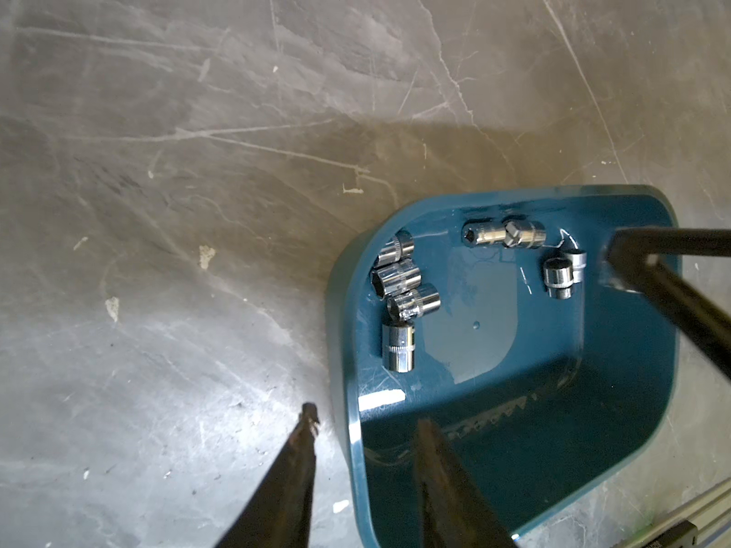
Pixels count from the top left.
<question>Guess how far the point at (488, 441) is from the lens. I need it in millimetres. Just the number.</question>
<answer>217</answer>
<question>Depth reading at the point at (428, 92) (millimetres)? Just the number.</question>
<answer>190</answer>
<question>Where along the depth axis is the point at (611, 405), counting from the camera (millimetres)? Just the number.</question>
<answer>237</answer>
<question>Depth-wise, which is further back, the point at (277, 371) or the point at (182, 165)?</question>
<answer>point at (277, 371)</answer>
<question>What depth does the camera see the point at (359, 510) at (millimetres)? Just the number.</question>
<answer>125</answer>
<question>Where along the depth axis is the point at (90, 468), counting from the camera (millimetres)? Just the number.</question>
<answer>137</answer>
